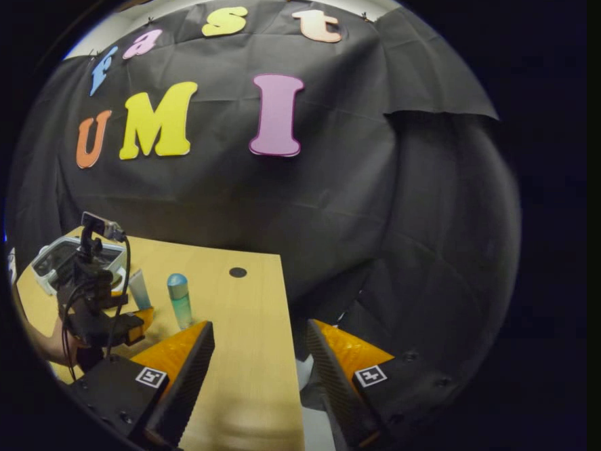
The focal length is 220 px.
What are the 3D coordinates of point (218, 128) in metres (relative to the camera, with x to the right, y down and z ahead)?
(-0.258, -0.382, 0.655)

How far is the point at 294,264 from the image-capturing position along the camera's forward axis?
870 millimetres

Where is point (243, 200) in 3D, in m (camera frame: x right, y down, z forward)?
(-0.195, -0.103, 0.758)

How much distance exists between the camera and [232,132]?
2.177 ft

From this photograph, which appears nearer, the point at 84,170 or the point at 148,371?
the point at 148,371

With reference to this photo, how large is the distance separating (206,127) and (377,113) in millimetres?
619

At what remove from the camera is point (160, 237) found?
769 mm

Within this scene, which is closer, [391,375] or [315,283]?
[391,375]

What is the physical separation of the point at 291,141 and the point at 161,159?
469 mm

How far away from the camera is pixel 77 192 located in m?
0.568

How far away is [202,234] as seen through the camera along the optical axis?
30.95 inches

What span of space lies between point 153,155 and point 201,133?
0.209 m

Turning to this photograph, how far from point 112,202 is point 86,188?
0.516 feet

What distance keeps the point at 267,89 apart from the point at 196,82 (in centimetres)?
26.4

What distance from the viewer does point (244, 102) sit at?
0.632m

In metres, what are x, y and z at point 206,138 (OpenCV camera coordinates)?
(-0.302, -0.351, 0.663)

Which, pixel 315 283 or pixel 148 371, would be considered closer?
pixel 148 371

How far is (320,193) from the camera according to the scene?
78.1 centimetres

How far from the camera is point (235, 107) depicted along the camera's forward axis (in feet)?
2.083

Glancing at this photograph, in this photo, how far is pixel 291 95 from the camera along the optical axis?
641mm

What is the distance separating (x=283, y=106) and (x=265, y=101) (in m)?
0.063
